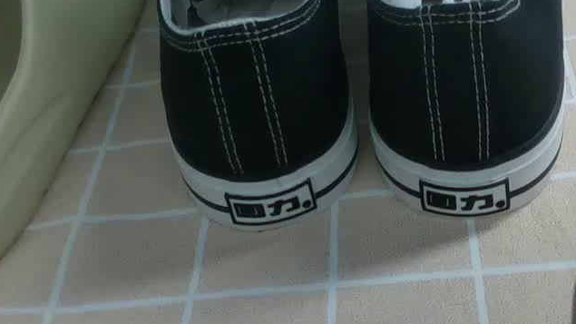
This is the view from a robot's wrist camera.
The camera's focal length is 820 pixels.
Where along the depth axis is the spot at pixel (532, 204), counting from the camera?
11 inches
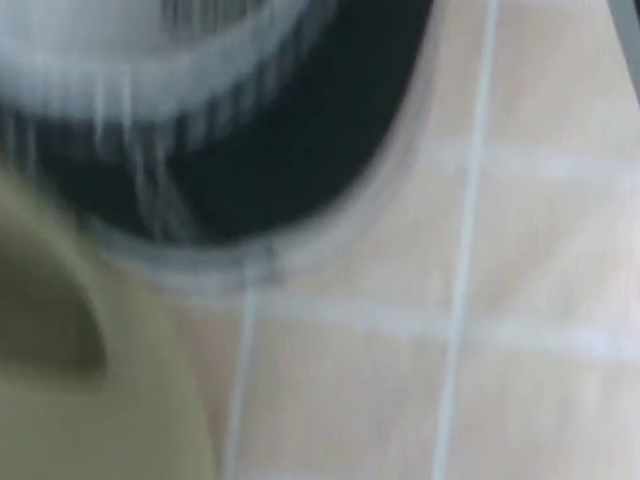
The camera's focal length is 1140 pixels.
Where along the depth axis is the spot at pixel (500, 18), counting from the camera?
11 inches
